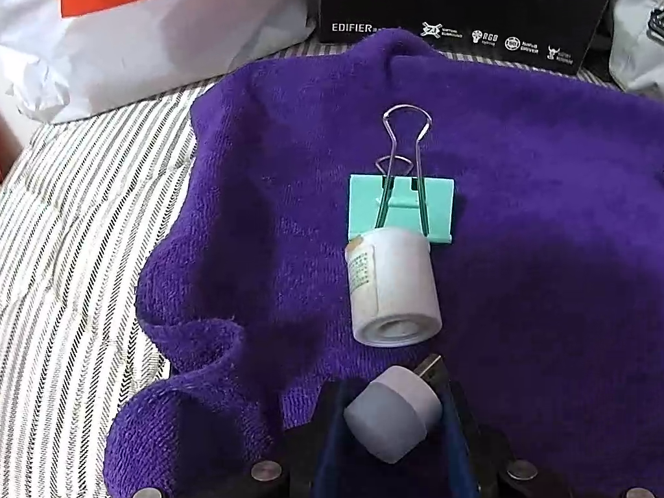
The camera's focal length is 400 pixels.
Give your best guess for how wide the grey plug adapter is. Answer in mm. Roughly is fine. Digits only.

21

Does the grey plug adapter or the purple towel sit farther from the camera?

purple towel

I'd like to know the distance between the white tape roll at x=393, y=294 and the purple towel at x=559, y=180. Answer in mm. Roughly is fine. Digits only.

128

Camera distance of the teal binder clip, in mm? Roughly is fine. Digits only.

154

